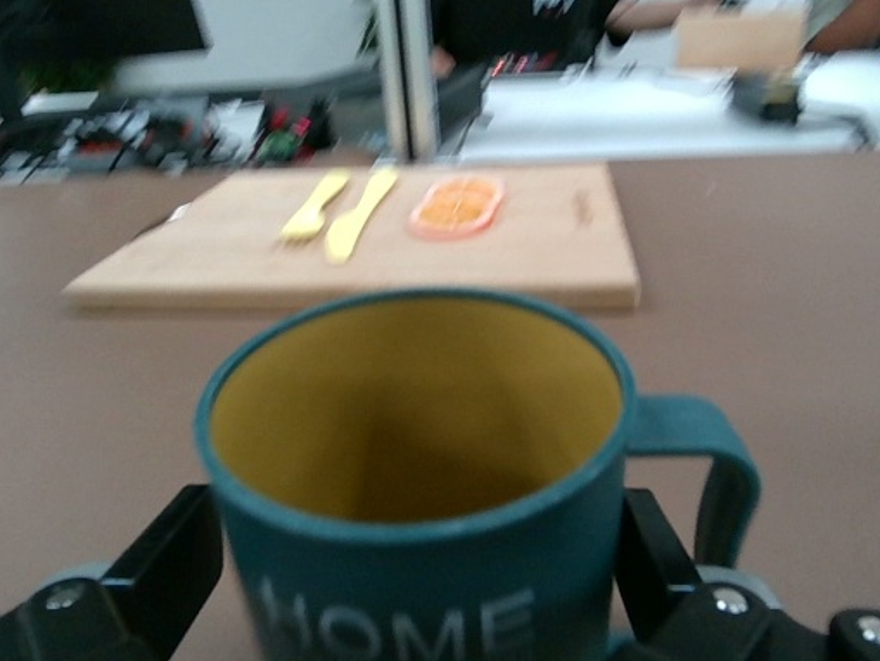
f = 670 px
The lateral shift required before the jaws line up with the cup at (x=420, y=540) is 0.5cm to the right.
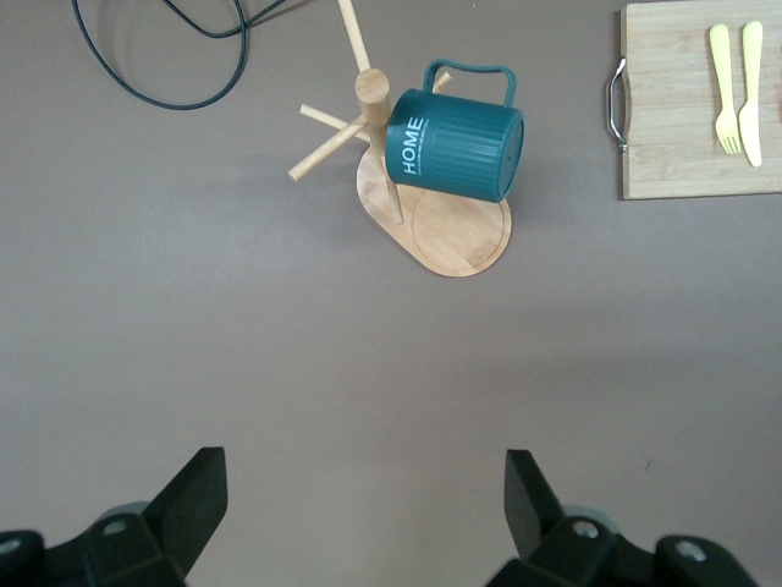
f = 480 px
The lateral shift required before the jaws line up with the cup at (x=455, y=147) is 5.7cm to the right.
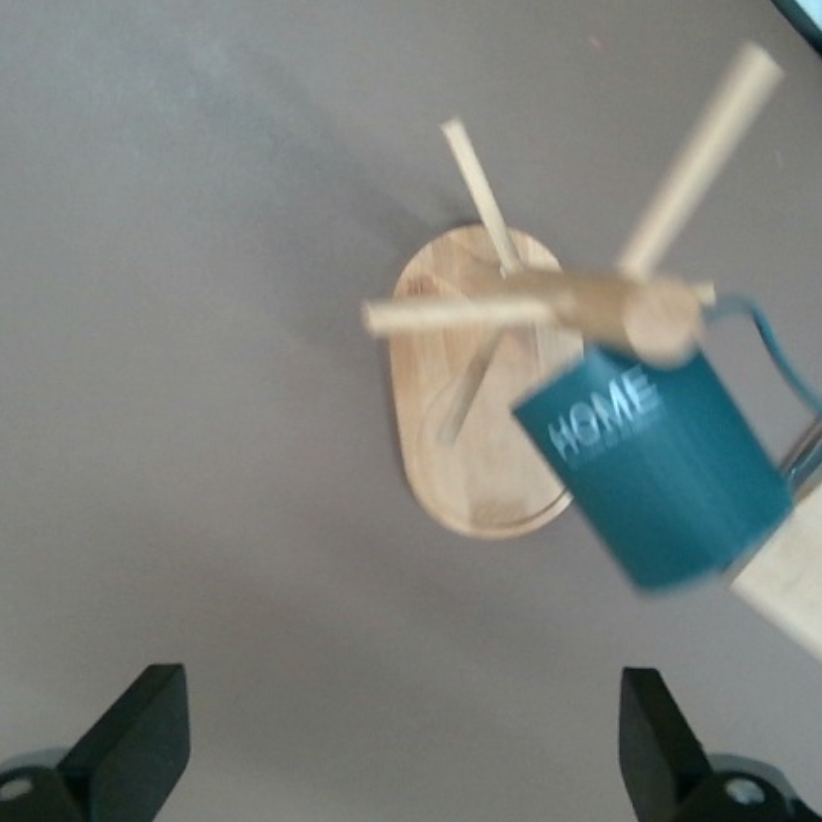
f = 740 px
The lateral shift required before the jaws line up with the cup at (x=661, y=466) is 8.9cm to the right.
